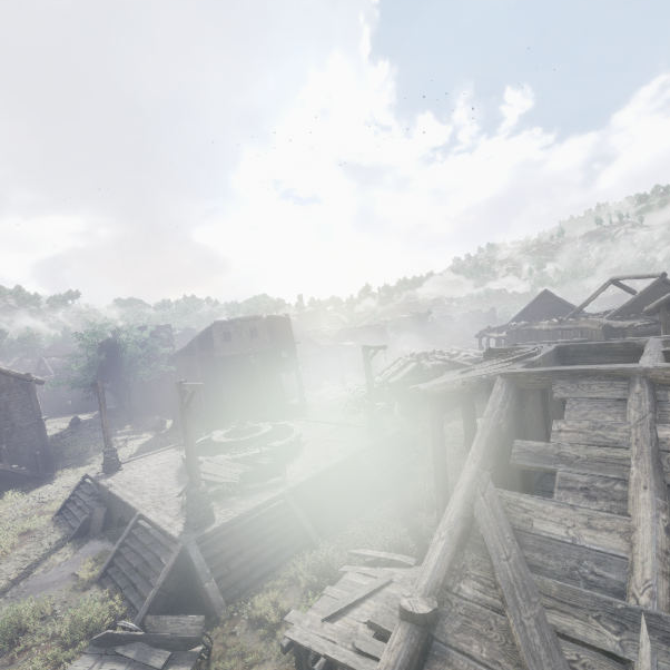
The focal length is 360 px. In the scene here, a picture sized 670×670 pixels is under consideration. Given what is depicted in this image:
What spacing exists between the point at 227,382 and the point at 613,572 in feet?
106

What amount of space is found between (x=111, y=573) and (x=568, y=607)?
13.4 meters

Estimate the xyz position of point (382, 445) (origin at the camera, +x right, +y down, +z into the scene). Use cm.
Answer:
(235, 561, 1776)

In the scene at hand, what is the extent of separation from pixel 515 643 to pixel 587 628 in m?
0.84

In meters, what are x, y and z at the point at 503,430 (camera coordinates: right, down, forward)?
(3.52, 2.02, 7.48)

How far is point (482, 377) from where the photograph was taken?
8.88 meters

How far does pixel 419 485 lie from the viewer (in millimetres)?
15360

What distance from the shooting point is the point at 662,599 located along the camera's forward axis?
4133 millimetres

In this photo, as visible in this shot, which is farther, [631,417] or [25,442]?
[25,442]

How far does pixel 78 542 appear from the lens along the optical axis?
14.5 m

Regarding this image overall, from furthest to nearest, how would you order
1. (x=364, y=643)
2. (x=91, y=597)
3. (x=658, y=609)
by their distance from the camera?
1. (x=91, y=597)
2. (x=364, y=643)
3. (x=658, y=609)

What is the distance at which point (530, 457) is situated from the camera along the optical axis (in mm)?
6558

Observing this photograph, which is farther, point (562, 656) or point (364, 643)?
point (364, 643)

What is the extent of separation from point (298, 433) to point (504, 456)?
12.6m

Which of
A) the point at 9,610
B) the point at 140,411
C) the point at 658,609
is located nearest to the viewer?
the point at 658,609

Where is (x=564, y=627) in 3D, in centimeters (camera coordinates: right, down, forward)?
(278, 355, 430)

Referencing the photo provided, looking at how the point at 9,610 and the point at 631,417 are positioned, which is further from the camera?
the point at 9,610

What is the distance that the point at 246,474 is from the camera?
14.2 meters

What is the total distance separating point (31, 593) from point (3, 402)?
18084 mm

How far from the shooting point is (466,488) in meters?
6.48

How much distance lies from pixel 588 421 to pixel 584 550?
8.06 ft

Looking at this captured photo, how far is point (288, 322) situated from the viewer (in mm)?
34984

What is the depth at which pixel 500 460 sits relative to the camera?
7397mm
